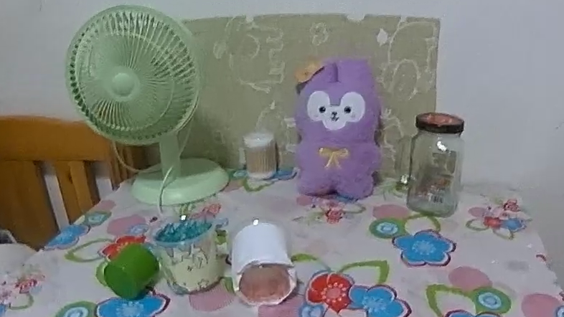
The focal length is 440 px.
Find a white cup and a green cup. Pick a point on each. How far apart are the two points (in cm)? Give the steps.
White cup: at (262, 256), depth ≈ 45.8 cm
Green cup: at (128, 271), depth ≈ 48.0 cm
Offset across the image ≈ 15.3 cm
Depth offset = 48.0 − 45.8 = 2.2 cm
Total distance = √(offset across the image² + depth offset²) = √(15.3² + 2.2²) = 15.5 cm
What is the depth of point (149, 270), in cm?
50.5
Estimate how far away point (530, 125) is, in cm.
66.6
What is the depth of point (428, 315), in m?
0.443
